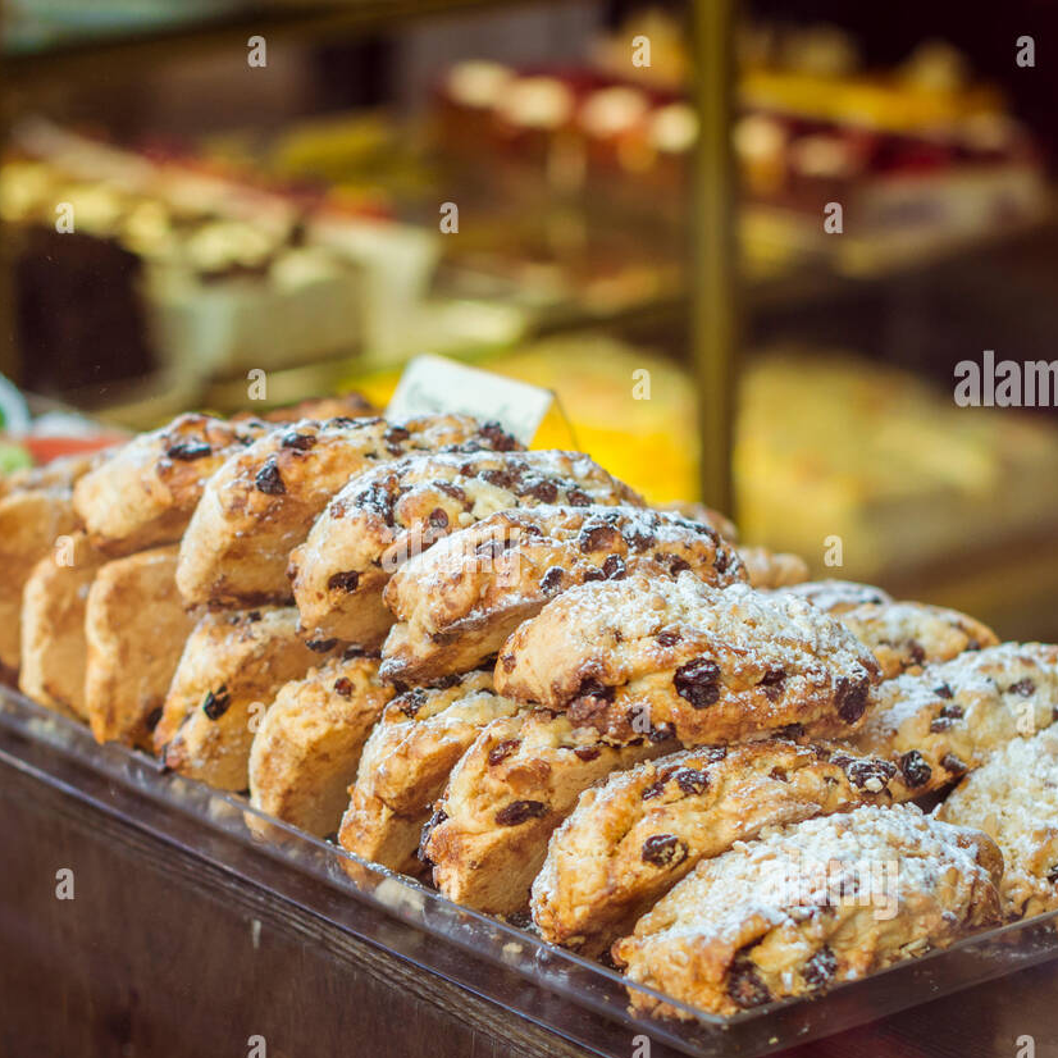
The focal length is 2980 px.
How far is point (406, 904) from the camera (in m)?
0.836
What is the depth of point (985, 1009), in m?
0.803
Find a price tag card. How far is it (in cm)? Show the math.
Pixel: (469, 395)
Opposite edges: (400, 383), (552, 407)
Size in pixels = √((552 - 400)² + (407 - 383)²) = 154 px
True size ≈ 5.2 cm
Distance = focal length · true size / size in pixels = 2980 · 5.2 / 154 = 100.6 cm
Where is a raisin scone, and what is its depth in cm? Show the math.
Pixel: (812, 908)
Opposite edges: (619, 965), (999, 852)
Size in pixels = √((999 - 619)² + (965 - 852)²) = 396 px
True size ≈ 10.3 cm
Distance = focal length · true size / size in pixels = 2980 · 10.3 / 396 = 77.5 cm
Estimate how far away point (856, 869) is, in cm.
77.4
